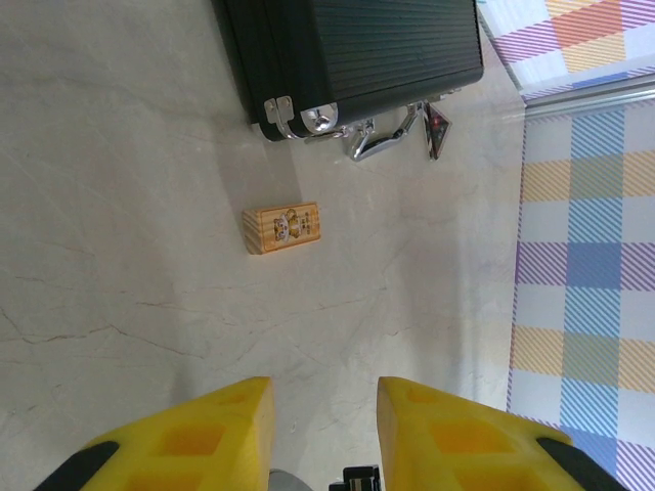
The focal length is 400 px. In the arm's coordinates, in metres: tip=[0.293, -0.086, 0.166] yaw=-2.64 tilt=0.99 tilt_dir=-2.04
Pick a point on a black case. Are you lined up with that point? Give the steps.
Black case: pixel (348, 51)
Going straight down, the gripper lands at: (72, 332)
Offset right in the image ~ 0.119 m
Offset up in the image ~ 0.156 m
Image right, in the arm's axes = (cos(yaw), sin(yaw)) = (cos(-2.64), sin(-2.64)) = (-0.877, -0.481)
Image up, in the arm's axes = (-sin(yaw), cos(yaw)) = (0.481, -0.877)
Move = offset right * image right + offset up * image up = 0.119 * (-0.877, -0.481) + 0.156 * (0.481, -0.877) = (-0.029, -0.194) m
New position = tip + move = (0.293, -0.086) + (-0.029, -0.194) = (0.264, -0.280) m
Distance to move = sqrt((-0.029)**2 + (-0.194)**2) = 0.196 m
Lined up (within 0.02 m)? 0.196 >= 0.02, so no
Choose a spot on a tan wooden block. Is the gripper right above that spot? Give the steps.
Tan wooden block: pixel (281, 227)
Going straight down, the gripper lands at: (72, 332)
Offset right in the image ~ 0.120 m
Offset up in the image ~ 0.055 m
Image right, in the arm's axes = (cos(yaw), sin(yaw)) = (cos(-2.64), sin(-2.64)) = (-0.877, -0.481)
Image up, in the arm's axes = (-sin(yaw), cos(yaw)) = (0.481, -0.877)
Move = offset right * image right + offset up * image up = 0.120 * (-0.877, -0.481) + 0.055 * (0.481, -0.877) = (-0.079, -0.106) m
New position = tip + move = (0.293, -0.086) + (-0.079, -0.106) = (0.214, -0.192) m
Distance to move = sqrt((-0.079)**2 + (-0.106)**2) = 0.132 m
Lined up (within 0.02 m)? 0.132 >= 0.02, so no
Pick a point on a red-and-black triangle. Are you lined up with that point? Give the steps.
Red-and-black triangle: pixel (438, 128)
Going straight down, the gripper lands at: (72, 332)
Offset right in the image ~ 0.380 m
Offset up in the image ~ 0.188 m
Image right, in the arm's axes = (cos(yaw), sin(yaw)) = (cos(-2.64), sin(-2.64)) = (-0.877, -0.481)
Image up, in the arm's axes = (-sin(yaw), cos(yaw)) = (0.481, -0.877)
Move = offset right * image right + offset up * image up = 0.380 * (-0.877, -0.481) + 0.188 * (0.481, -0.877) = (-0.243, -0.348) m
New position = tip + move = (0.293, -0.086) + (-0.243, -0.348) = (0.050, -0.434) m
Distance to move = sqrt((-0.243)**2 + (-0.348)**2) = 0.424 m
Lined up (within 0.02 m)? 0.424 >= 0.02, so no
